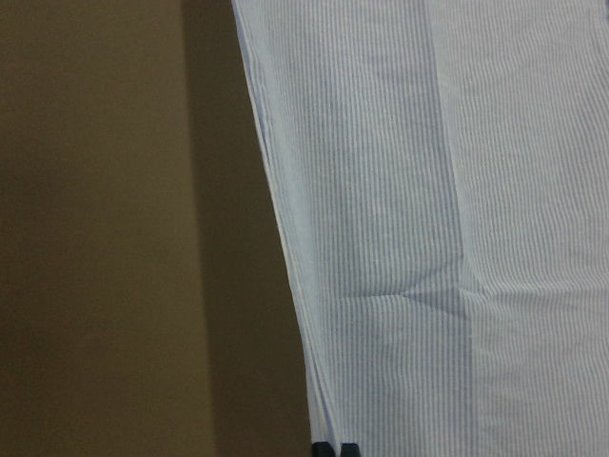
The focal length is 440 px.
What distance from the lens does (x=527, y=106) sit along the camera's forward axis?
265mm

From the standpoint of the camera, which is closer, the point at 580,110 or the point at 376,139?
the point at 376,139

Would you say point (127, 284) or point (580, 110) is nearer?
point (127, 284)

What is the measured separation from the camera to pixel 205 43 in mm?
239

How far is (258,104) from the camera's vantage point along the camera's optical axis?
0.237 metres

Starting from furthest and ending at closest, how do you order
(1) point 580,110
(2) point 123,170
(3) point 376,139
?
1. (1) point 580,110
2. (3) point 376,139
3. (2) point 123,170

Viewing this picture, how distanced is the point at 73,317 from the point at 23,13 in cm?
15.7

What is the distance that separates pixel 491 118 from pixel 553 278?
98mm

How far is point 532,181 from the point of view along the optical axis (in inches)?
10.07

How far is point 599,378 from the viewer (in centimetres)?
24.1

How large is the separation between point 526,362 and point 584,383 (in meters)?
0.036

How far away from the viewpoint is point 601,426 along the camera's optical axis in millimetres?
235

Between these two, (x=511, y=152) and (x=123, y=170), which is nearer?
(x=123, y=170)

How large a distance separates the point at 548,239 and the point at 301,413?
6.58 inches

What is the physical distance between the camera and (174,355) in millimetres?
206

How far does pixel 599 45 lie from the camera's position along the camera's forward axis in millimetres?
282

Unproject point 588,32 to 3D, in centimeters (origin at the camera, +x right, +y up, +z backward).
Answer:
(18.3, 12.8, -28.3)

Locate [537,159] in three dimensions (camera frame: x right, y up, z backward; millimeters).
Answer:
(136, 42, -259)

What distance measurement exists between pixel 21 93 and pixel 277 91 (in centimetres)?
12.7

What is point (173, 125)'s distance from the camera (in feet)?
0.746

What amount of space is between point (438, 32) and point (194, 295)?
20.3 cm

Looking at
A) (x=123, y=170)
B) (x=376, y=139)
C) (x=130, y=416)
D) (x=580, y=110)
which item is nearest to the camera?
(x=130, y=416)

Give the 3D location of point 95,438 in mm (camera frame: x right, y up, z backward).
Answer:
(-91, -91, -193)
